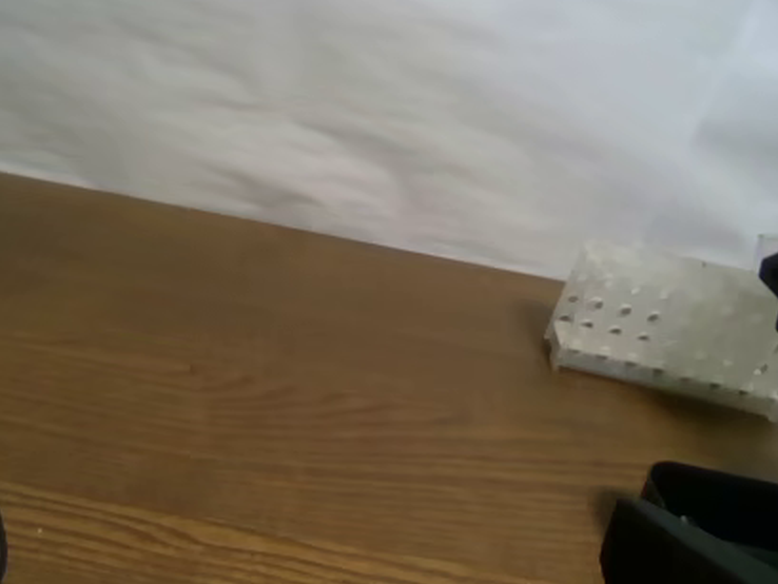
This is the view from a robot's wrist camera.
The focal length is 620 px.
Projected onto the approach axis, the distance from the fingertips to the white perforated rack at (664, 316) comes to 34.7 centimeters.
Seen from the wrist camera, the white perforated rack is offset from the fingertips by 24.8 centimeters right.
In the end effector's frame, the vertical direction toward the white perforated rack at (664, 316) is down.
